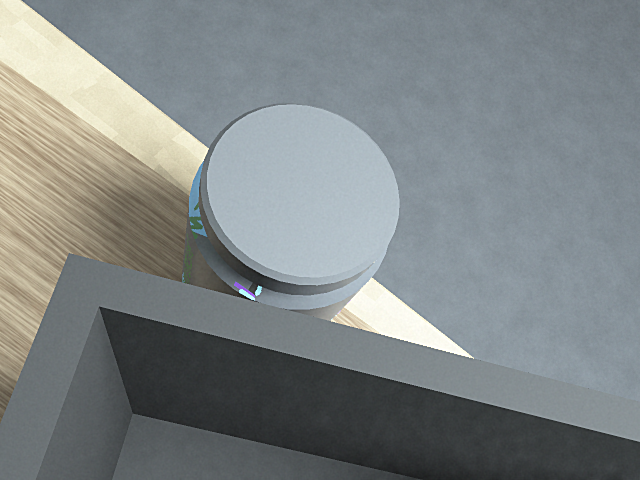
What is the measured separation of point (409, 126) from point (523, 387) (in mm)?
1199

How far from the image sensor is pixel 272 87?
4.102 feet

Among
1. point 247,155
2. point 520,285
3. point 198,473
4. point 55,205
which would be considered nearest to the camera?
point 247,155

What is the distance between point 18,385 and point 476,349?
3.580ft

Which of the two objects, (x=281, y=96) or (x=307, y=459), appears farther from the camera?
(x=281, y=96)

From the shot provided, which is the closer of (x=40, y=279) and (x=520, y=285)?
(x=40, y=279)

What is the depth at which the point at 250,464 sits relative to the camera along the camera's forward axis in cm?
27.4

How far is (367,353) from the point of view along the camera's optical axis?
0.428ft

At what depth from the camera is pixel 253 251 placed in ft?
0.646

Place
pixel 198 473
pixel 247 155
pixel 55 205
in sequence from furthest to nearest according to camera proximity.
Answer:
1. pixel 55 205
2. pixel 198 473
3. pixel 247 155

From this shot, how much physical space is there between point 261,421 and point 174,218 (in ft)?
0.435

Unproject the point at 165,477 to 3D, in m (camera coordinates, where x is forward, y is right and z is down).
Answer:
(0.264, -0.067, 0.102)

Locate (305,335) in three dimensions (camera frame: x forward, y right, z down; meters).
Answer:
(0.129, -0.003, 0.020)

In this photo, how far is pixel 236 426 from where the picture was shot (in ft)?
0.799

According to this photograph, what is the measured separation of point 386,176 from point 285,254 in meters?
0.049

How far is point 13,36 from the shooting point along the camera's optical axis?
33.3 centimetres

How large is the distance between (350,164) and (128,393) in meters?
0.114

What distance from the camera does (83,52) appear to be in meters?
0.340

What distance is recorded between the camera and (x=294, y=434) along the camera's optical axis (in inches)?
9.16

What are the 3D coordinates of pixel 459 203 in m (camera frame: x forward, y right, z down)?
(1.249, 0.285, -0.074)

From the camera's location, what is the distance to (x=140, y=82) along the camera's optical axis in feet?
3.878

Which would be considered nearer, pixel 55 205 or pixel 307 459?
pixel 307 459

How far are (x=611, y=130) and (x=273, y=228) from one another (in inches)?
56.43
